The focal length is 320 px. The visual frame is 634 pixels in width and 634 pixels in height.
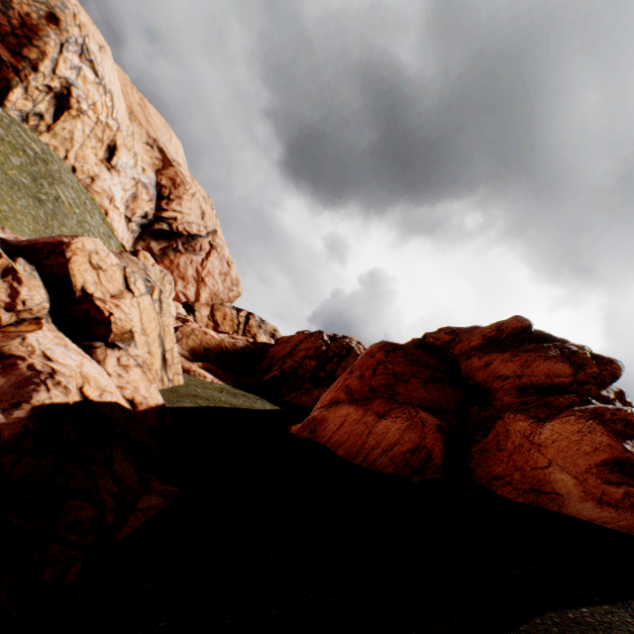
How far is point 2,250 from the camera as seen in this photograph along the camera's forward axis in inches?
486

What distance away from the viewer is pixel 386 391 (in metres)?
13.4

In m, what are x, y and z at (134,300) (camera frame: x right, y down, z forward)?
(-9.27, -0.83, 16.08)

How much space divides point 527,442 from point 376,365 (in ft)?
21.2

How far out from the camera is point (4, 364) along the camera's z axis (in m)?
8.55

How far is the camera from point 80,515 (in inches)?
267

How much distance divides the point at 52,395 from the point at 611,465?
1364cm

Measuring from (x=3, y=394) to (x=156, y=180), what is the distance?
51.0m

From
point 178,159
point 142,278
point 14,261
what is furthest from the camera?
point 178,159

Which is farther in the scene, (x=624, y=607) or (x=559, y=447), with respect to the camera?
(x=559, y=447)

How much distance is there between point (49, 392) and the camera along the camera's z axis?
8266 millimetres

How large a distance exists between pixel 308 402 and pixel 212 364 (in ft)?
34.9

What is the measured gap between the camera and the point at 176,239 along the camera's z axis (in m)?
56.2

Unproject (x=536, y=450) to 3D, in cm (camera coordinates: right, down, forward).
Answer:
(575, 349, 831)

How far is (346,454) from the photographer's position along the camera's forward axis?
11773mm

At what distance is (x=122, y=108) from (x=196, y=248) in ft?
76.8

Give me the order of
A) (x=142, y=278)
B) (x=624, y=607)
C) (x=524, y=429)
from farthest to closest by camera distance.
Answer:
(x=142, y=278) > (x=524, y=429) > (x=624, y=607)

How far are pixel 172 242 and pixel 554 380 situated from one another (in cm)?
5826

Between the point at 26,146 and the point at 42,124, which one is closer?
the point at 26,146

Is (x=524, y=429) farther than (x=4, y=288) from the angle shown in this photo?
No

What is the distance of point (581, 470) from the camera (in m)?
7.38

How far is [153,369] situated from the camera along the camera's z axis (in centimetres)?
1778

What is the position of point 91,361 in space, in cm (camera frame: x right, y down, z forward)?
(-810, 159, 1140)
